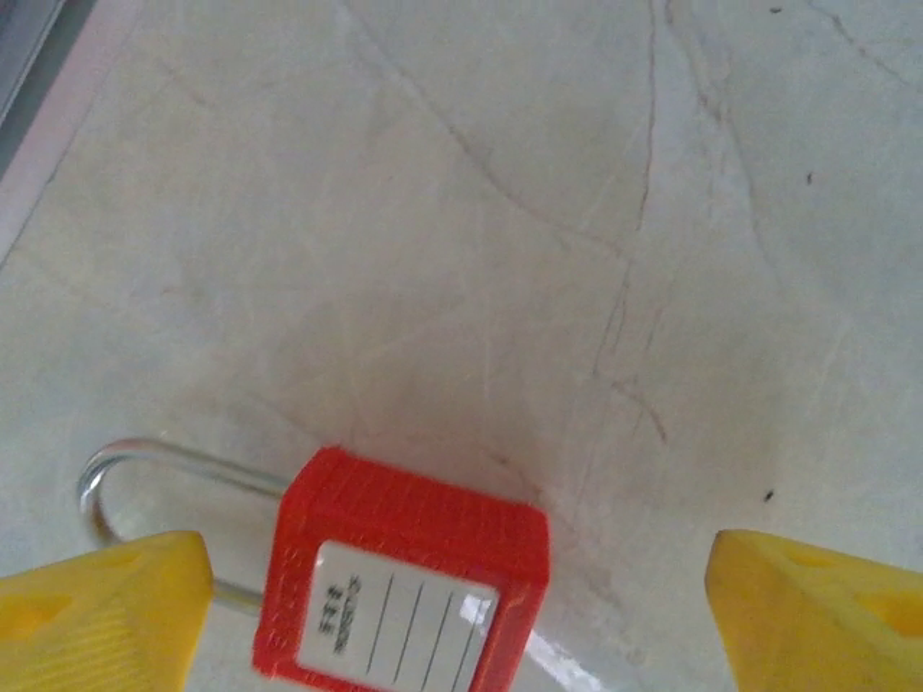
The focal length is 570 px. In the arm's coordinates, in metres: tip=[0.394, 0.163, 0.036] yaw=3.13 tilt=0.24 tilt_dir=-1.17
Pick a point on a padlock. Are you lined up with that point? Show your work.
Padlock: pixel (404, 577)
Spot straight below the gripper: (458, 560)
Error right in the picture ≈ -0.009 m
Error up in the picture ≈ -0.005 m
Picture right, in the arm's axes = (cos(yaw), sin(yaw)) = (cos(3.13), sin(3.13)) = (-1.000, 0.012)
Picture up, in the arm's axes = (-sin(yaw), cos(yaw)) = (-0.012, -1.000)
Move = error right · picture right + error up · picture up = -0.009 · (-1.000, 0.012) + (-0.005) · (-0.012, -1.000) = (0.009, 0.005) m
Target = tip + move = (0.394, 0.163) + (0.009, 0.005) = (0.403, 0.168) m
Length of the move = √(0.009² + 0.005²) = 0.010 m
Lined up (within 0.02 m)? 0.010 < 0.02, so yes
